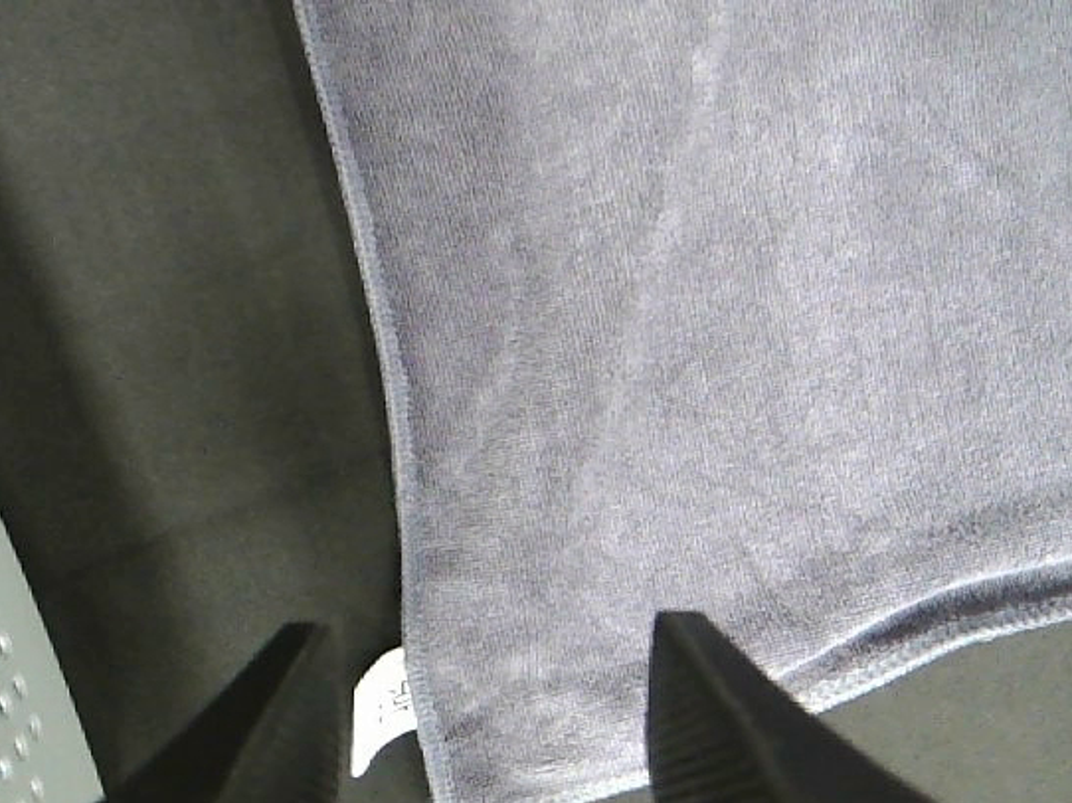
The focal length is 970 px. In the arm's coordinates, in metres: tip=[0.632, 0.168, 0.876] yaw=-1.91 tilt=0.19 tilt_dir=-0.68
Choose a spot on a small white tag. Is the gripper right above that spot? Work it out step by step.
Small white tag: at (380, 697)
Spot straight below the gripper: (439, 452)
Error right in the image: about -0.015 m
Error up in the image: about -0.066 m
Image right, in the arm's axes = (cos(yaw), sin(yaw)) = (cos(-1.91), sin(-1.91)) = (-0.333, -0.943)
Image up, in the arm's axes = (-sin(yaw), cos(yaw)) = (0.943, -0.333)
Move = error right * image right + error up * image up = -0.015 * (-0.333, -0.943) + (-0.066) * (0.943, -0.333) = (-0.057, 0.036) m
Target = tip + move = (0.632, 0.168) + (-0.057, 0.036) = (0.575, 0.204) m
Distance to move = sqrt((-0.057)^2 + 0.036^2) = 0.067 m
Lined up (within 0.02 m)? 0.067 >= 0.02, so no
